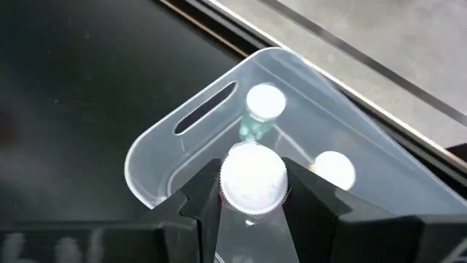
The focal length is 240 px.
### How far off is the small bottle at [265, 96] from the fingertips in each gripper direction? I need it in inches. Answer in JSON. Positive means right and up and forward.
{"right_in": 0.5, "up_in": 0.7, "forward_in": 2.7}

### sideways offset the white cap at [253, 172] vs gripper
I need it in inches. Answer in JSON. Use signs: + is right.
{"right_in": -0.1}

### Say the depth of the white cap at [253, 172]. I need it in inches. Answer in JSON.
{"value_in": 3.4}

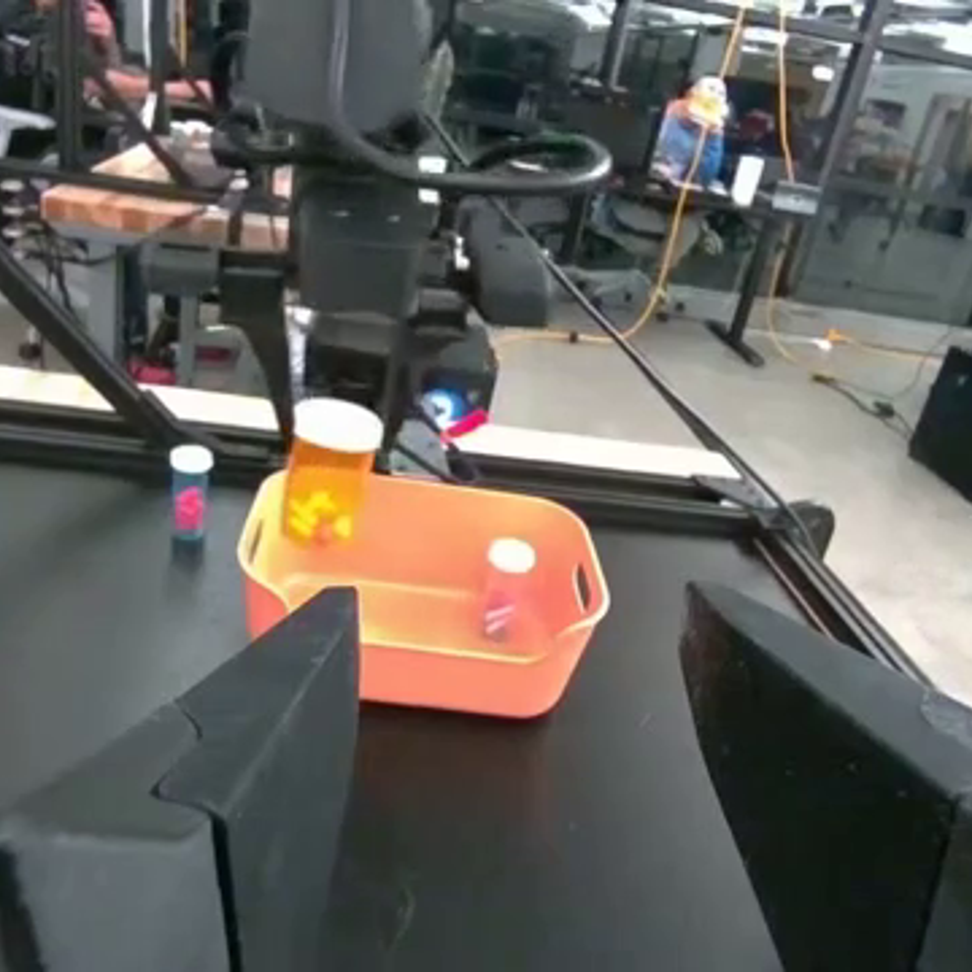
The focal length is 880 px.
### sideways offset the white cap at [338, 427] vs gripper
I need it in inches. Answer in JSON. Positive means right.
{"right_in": -2.7}

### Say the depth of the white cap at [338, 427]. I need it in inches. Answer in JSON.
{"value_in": 16.5}

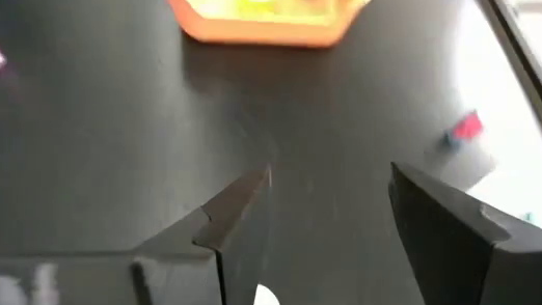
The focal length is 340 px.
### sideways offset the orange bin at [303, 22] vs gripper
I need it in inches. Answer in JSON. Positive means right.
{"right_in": -0.5}

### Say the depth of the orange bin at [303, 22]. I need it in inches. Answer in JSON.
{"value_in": 13.1}

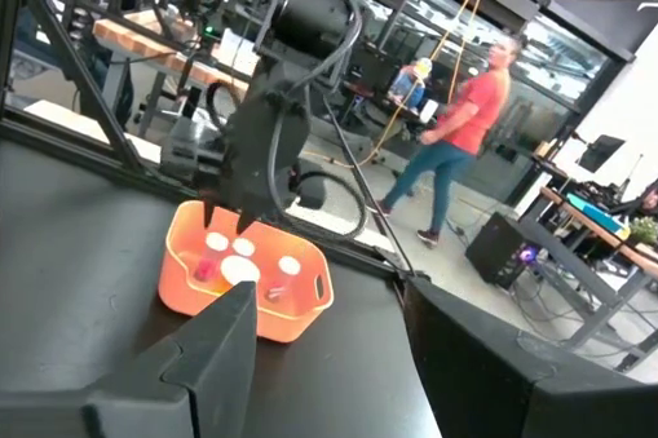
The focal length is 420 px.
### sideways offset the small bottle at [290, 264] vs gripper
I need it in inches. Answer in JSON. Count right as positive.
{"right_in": -1.0}

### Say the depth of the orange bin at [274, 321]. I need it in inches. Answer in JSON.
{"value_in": 18.5}

